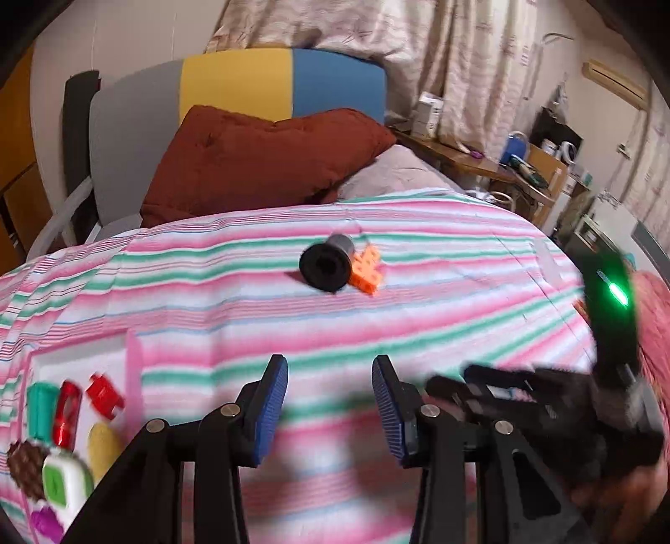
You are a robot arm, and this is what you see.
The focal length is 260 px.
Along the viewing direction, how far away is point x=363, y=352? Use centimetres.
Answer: about 24.2 cm
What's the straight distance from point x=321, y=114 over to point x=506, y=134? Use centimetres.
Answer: about 150.5 cm
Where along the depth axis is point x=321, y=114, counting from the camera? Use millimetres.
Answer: about 502 mm
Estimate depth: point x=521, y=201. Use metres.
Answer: about 1.500 m
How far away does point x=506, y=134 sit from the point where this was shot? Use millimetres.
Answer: about 1165 mm
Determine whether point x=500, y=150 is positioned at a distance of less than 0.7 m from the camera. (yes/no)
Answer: no
